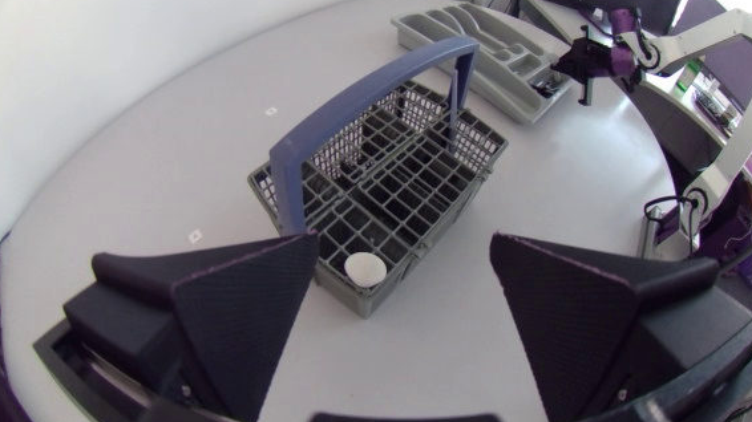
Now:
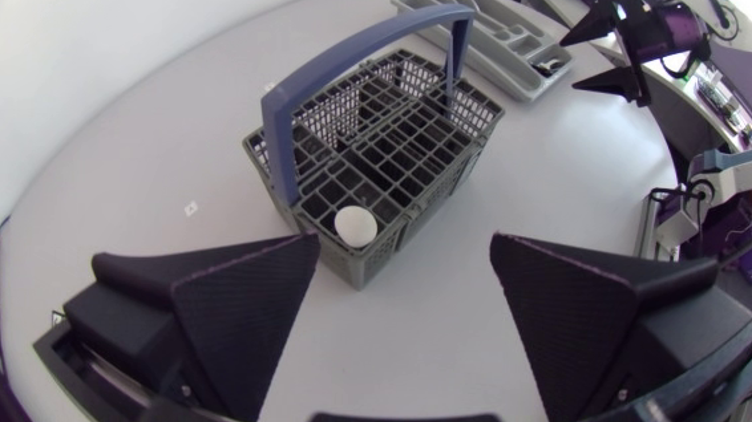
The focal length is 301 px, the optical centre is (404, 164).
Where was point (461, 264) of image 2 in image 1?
[464, 291]
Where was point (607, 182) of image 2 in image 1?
[607, 203]
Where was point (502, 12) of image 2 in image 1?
[502, 30]
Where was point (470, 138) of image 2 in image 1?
[475, 173]
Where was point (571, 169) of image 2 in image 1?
[572, 191]
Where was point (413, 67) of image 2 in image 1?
[416, 97]
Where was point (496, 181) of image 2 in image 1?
[497, 207]
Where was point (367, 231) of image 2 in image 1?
[376, 273]
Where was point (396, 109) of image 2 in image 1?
[401, 144]
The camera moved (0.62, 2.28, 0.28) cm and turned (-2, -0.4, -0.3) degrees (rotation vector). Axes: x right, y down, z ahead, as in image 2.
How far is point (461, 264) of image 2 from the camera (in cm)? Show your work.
Match in image 1: (464, 291)
Lens distortion: too large to triangulate
Depth by eye: about 32.1 cm
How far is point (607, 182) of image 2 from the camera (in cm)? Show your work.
Match in image 1: (607, 203)
Lens distortion: too large to triangulate
Depth by eye: about 42.7 cm
